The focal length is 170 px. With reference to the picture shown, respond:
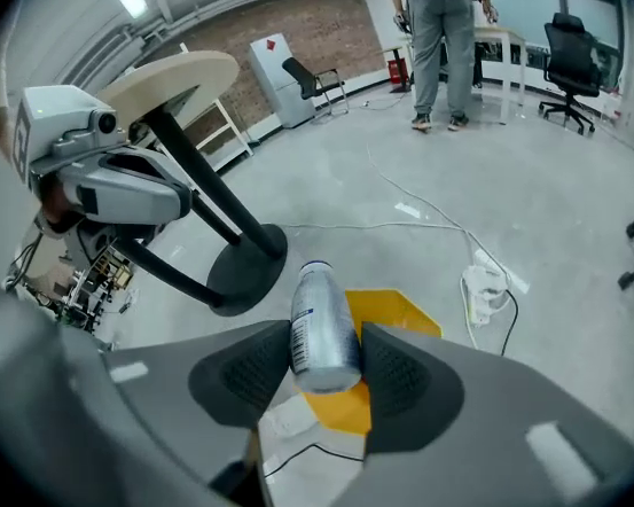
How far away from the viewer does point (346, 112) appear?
1.999 meters

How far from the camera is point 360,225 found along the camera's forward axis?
0.746 m

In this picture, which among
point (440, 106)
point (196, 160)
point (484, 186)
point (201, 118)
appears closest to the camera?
point (196, 160)

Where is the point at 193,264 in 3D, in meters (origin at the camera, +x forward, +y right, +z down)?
(1.181, -0.942, 0.096)

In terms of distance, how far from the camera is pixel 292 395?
0.476 metres

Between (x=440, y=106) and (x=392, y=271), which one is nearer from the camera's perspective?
(x=392, y=271)

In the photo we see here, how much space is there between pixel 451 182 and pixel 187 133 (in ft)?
12.174

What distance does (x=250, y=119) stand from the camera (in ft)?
8.378

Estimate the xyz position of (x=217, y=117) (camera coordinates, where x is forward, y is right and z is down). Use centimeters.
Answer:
(228.3, -178.8, -231.3)

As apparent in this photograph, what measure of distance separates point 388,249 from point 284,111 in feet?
9.599

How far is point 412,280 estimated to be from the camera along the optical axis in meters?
0.523

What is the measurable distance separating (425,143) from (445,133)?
24.2cm

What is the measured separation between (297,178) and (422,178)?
2.910 feet

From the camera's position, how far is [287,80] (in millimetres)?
1931

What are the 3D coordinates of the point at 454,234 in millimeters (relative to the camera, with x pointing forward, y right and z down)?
(530, 509, -62)

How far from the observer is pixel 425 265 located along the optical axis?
526mm

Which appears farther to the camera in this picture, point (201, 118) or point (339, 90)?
point (339, 90)

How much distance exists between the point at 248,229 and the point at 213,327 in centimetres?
51.5

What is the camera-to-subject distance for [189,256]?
128.6 centimetres

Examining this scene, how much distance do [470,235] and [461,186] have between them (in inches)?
11.80

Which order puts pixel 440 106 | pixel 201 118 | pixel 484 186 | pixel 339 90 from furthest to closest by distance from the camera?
pixel 339 90
pixel 201 118
pixel 440 106
pixel 484 186

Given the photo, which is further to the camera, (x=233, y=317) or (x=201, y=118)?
(x=201, y=118)

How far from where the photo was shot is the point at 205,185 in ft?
1.618
